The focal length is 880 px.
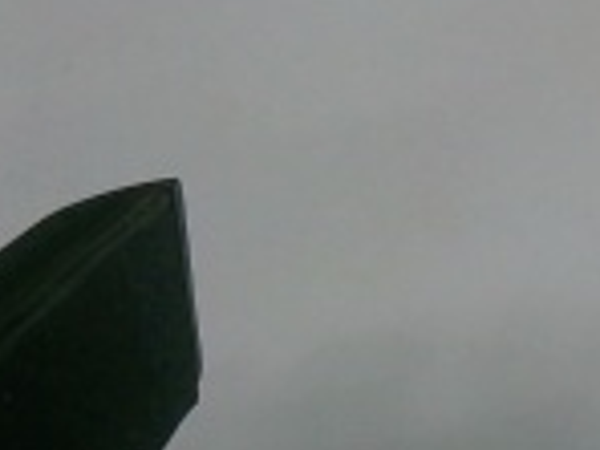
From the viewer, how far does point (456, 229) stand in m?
0.227

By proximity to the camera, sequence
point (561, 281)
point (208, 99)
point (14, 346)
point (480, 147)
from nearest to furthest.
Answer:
point (14, 346) → point (561, 281) → point (480, 147) → point (208, 99)

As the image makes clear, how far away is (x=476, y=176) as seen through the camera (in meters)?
0.236

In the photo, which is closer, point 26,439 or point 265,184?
point 26,439

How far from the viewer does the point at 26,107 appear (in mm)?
276

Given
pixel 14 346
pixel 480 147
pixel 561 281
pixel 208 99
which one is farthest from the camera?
pixel 208 99

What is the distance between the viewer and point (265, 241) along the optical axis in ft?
0.769

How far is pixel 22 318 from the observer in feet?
0.240

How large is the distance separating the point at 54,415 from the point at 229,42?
0.218m

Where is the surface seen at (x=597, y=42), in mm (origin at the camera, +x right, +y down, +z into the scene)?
(92, -57, 261)

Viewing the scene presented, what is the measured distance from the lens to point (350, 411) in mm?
203

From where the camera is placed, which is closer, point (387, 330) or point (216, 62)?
point (387, 330)

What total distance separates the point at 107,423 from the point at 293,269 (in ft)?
0.484

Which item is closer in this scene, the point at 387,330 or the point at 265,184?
the point at 387,330

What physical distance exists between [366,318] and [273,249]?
3.2 cm

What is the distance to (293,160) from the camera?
9.84 inches

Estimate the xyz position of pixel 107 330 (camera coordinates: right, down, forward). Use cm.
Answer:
(-1.6, 0.9, 8.1)

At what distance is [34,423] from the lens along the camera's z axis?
0.073m

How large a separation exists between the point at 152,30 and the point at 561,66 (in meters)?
0.127

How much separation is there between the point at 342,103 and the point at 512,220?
0.211 feet

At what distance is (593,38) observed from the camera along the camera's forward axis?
26.2 centimetres

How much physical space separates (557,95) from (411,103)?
43 millimetres

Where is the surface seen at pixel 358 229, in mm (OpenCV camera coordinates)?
(16, 1, 232)
